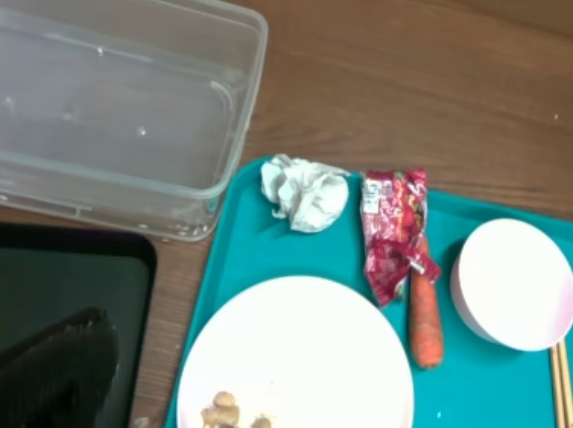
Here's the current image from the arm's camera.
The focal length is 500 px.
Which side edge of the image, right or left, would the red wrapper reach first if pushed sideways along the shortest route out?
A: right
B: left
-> A
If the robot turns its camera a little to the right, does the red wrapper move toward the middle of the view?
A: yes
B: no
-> A
